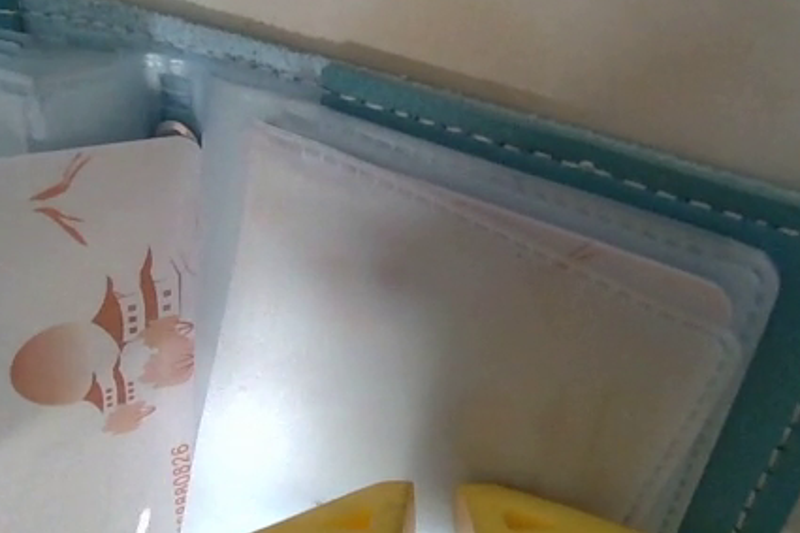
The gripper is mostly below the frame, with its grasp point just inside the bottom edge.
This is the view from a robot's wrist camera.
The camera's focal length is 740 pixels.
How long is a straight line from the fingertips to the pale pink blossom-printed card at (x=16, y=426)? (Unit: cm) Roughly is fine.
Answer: I'd put it at 5 centimetres.
